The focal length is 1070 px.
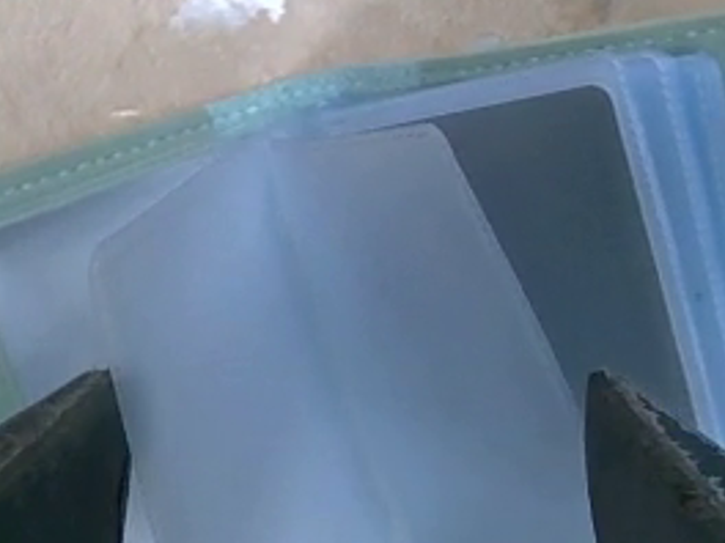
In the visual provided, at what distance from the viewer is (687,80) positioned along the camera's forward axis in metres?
0.15

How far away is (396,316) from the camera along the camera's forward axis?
176 millimetres

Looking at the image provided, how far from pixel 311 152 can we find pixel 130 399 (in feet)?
0.16

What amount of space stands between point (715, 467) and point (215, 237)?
0.10 m

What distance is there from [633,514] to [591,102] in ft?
0.20

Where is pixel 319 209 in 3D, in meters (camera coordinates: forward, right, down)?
(0.177, -0.007, -0.010)

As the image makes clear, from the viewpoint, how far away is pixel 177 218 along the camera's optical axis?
176 mm

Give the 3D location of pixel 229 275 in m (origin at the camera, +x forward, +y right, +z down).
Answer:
(0.178, -0.022, 0.001)

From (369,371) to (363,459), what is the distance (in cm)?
1.8

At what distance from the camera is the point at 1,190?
174 mm

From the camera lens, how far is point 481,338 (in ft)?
0.55

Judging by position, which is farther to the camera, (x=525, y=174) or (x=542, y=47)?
(x=542, y=47)

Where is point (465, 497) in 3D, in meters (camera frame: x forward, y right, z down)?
(0.182, 0.018, 0.038)

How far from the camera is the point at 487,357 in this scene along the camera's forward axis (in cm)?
16.9

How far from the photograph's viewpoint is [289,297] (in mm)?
182

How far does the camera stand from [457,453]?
0.18 metres

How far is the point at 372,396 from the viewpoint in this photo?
7.27 inches

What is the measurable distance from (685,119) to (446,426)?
0.06 m

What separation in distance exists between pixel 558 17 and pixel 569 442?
8.1 cm
